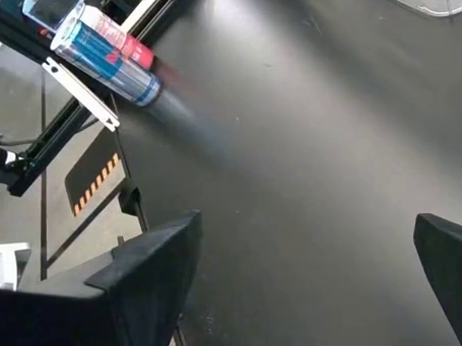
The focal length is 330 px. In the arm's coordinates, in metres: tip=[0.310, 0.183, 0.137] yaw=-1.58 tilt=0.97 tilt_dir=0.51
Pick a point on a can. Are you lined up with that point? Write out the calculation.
Can: at (79, 45)
Spot straight below the gripper: (420, 269)
Gap right in the picture ≈ -0.328 m
Gap up in the picture ≈ 0.282 m
Picture right, in the arm's axes = (cos(yaw), sin(yaw)) = (cos(-1.58), sin(-1.58)) = (-0.009, -1.000)
Picture up, in the arm's axes = (-sin(yaw), cos(yaw)) = (1.000, -0.009)
Move = gap right × picture right + gap up × picture up = -0.328 × (-0.009, -1.000) + 0.282 × (1.000, -0.009) = (0.285, 0.325) m
Goal = tip + move = (0.310, 0.183) + (0.285, 0.325) = (0.595, 0.508) m
Length of the move = √(0.285² + 0.325²) = 0.432 m
Lined up (within 0.02 m)? 0.432 ≥ 0.02, so no
